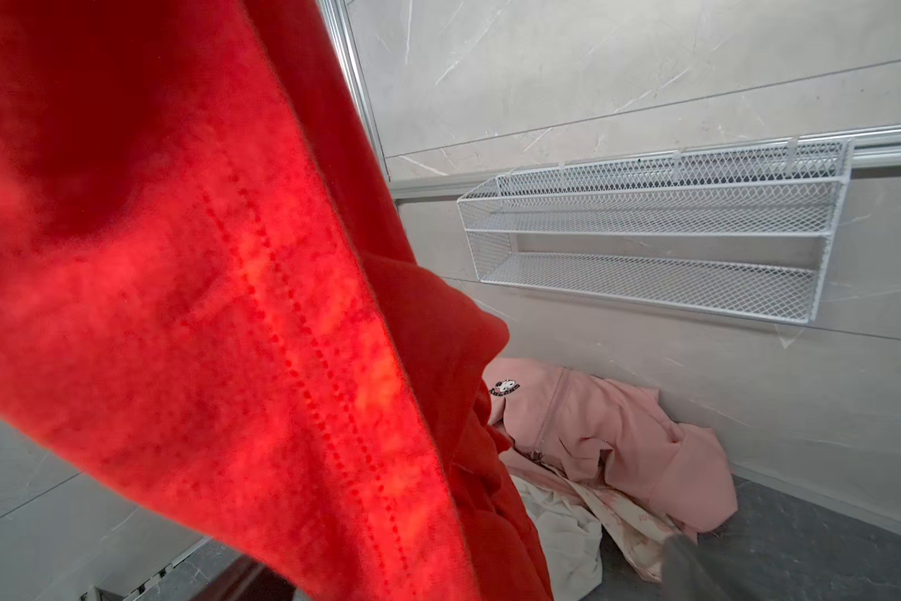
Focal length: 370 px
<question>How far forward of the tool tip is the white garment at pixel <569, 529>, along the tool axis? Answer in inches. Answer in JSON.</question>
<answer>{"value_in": 10.4}</answer>
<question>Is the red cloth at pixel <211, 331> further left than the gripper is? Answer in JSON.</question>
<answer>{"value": true}</answer>
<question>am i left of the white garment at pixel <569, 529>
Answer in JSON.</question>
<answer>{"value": true}</answer>
